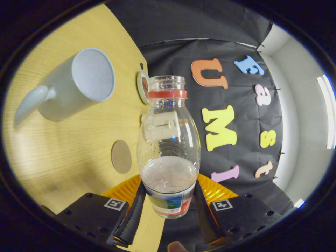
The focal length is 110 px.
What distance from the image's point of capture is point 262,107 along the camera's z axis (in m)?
0.861

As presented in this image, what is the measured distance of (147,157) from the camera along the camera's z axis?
92 millimetres

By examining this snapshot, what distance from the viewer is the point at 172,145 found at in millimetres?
87

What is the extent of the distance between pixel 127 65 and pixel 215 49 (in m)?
0.906

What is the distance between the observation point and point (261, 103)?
86.0 centimetres

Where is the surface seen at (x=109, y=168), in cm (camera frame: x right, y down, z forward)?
(-16.8, 13.8, 28.0)

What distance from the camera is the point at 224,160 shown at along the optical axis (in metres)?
0.849

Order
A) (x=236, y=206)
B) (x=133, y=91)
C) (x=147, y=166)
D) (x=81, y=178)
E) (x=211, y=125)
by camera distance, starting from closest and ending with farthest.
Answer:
(x=236, y=206) < (x=147, y=166) < (x=81, y=178) < (x=133, y=91) < (x=211, y=125)

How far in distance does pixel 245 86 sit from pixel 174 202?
118.9 centimetres

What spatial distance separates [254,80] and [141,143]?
4.347 ft

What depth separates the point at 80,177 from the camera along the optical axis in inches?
6.70

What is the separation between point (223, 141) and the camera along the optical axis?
0.848 m

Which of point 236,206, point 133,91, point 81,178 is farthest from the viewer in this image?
point 133,91

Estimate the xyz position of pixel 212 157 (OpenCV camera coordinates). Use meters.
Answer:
(0.357, 0.284, 0.845)

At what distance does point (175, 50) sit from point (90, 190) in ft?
3.924

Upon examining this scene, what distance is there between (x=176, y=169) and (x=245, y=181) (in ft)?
4.113

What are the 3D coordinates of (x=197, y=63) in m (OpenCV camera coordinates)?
(0.251, -0.630, 0.842)

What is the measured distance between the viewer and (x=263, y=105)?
2.825 feet

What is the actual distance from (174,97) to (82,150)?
0.251m

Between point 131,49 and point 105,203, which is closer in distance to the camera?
point 105,203

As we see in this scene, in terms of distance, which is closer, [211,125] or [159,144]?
[159,144]

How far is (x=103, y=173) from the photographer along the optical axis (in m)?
0.245

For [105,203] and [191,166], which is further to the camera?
[191,166]
